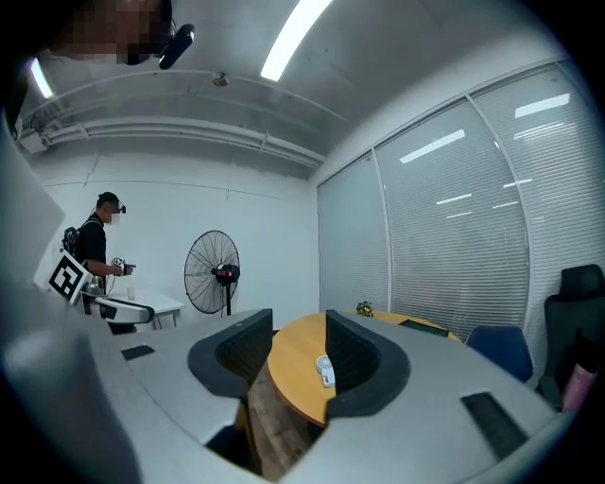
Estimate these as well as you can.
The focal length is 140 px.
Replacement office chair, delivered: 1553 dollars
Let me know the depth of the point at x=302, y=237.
Approximately 8.0 feet
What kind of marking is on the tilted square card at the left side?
A black-and-white square marker pattern
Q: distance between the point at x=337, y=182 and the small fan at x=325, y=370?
Approximately 7.1 feet
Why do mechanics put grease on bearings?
Grease reduces friction and wear so the bearings turn smoothly and last longer.
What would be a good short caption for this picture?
Gripper's view of a white-walled workroom
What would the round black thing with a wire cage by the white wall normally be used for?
Moving air to cool people
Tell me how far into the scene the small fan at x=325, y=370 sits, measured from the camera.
Approximately 1.4 feet
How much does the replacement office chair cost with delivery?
The replacement office chair costs 1553 dollars delivered.
